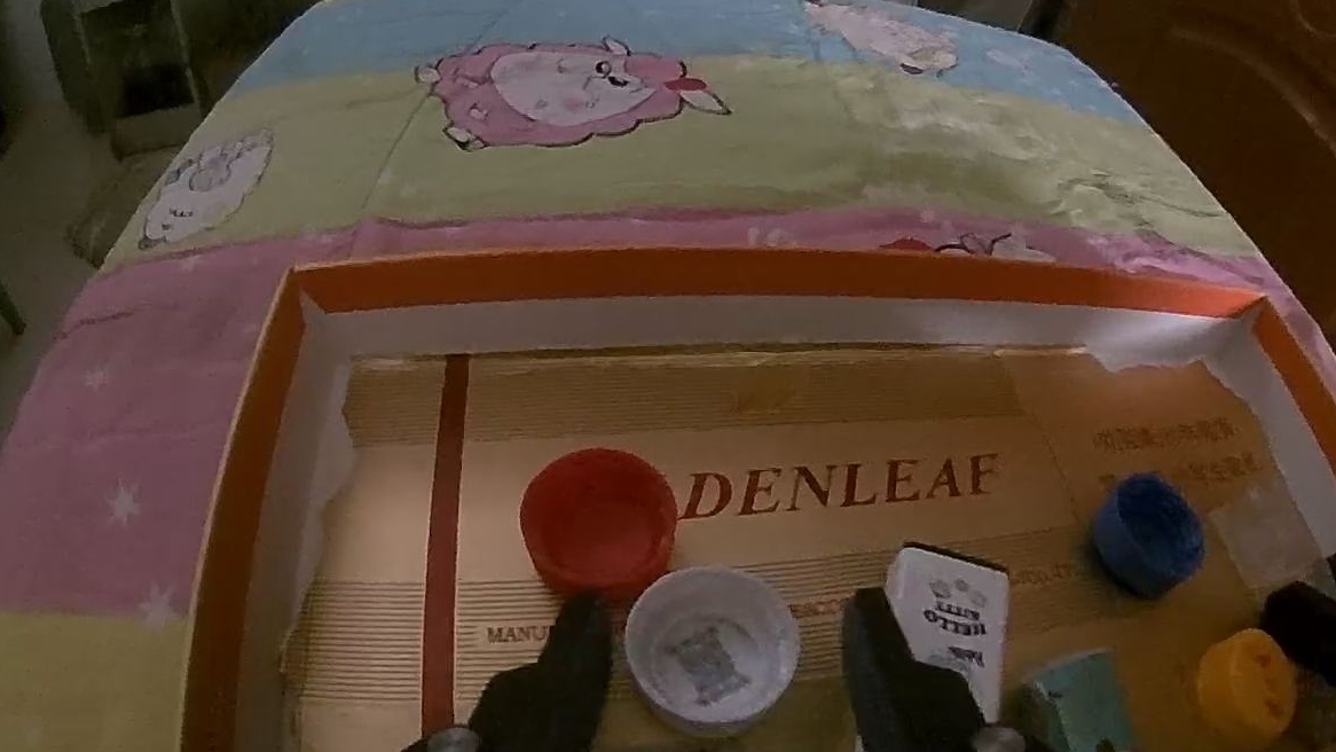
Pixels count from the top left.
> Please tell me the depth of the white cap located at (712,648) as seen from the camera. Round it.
It's roughly 12 cm from the lens.
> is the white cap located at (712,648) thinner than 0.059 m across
Yes.
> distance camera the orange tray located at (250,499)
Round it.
I'd say 11 cm.
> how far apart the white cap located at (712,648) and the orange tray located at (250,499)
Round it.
Approximately 9 cm.
